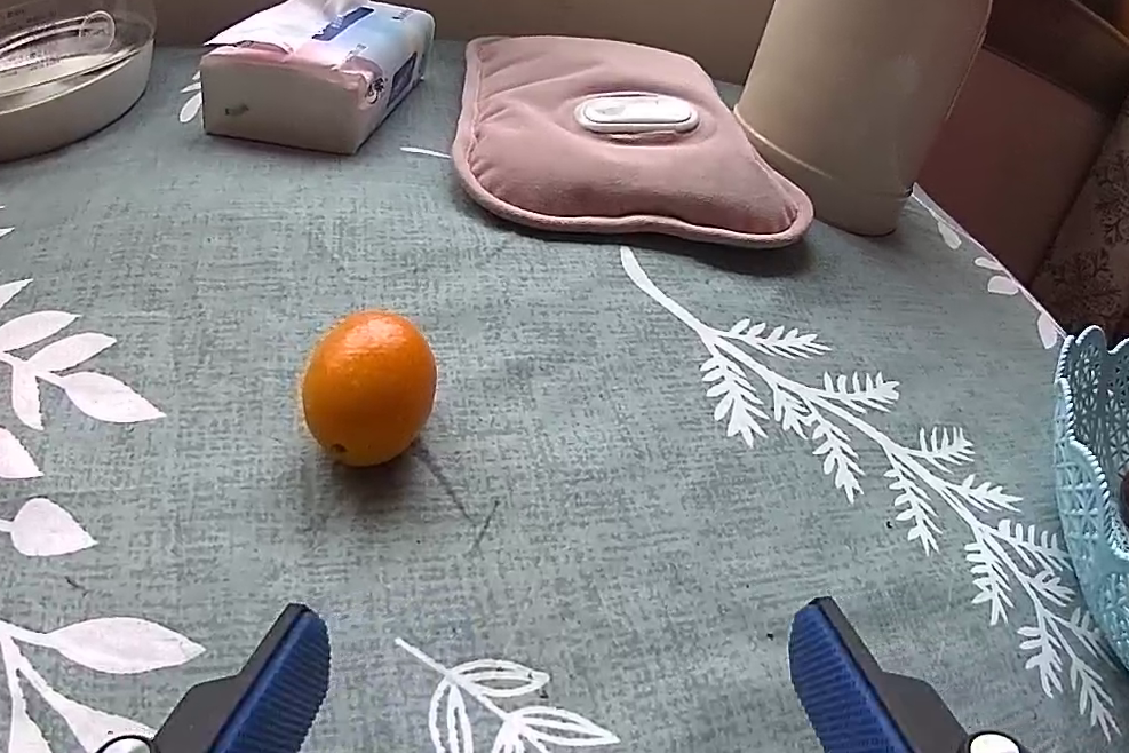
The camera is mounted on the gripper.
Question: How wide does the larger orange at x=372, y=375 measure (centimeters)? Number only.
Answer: 3.6

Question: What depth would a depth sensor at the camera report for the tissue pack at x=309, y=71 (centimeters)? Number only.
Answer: 29.1

